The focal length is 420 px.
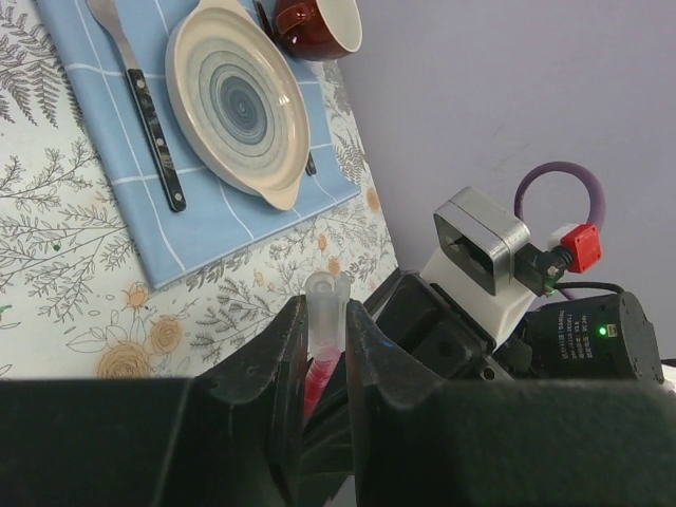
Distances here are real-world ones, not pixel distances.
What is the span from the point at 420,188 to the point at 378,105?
15.3 cm

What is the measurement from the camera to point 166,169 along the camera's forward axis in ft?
1.101

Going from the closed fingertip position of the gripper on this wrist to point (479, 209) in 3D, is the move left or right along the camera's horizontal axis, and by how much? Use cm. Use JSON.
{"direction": "right", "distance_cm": 7.2}

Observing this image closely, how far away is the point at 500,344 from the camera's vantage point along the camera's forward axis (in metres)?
0.211

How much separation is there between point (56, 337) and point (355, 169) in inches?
18.43

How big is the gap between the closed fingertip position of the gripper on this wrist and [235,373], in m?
0.072

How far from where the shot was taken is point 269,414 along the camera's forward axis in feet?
0.188

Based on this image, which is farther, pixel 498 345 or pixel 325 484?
pixel 325 484

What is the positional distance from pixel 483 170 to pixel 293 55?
1.079 feet

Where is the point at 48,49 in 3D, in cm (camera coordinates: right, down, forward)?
(-19.5, -14.4, 28.3)

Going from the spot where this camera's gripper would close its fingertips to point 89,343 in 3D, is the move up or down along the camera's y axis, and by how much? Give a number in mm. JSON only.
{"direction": "down", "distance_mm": 40}

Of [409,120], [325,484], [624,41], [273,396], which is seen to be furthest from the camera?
[409,120]

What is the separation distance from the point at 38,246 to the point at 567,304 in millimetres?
333

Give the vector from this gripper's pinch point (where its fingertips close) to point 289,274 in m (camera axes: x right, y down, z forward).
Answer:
(-0.043, 0.001, 0.316)

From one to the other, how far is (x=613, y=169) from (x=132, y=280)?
0.603 m

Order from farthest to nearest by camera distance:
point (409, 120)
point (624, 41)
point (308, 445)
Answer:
point (409, 120) > point (624, 41) > point (308, 445)

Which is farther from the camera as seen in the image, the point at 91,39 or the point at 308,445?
the point at 91,39

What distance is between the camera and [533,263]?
0.181 metres

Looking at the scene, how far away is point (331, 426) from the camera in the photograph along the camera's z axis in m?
0.205

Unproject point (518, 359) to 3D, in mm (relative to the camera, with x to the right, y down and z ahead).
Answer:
(104, 56, 227)

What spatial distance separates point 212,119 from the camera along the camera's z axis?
0.386 meters

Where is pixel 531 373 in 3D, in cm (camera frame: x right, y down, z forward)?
(12.1, 7.0, 24.7)

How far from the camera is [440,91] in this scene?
62.7 cm

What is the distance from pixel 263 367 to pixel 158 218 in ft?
0.921

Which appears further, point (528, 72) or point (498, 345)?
point (528, 72)

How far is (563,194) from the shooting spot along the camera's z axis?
59.6cm

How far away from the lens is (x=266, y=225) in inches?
16.43
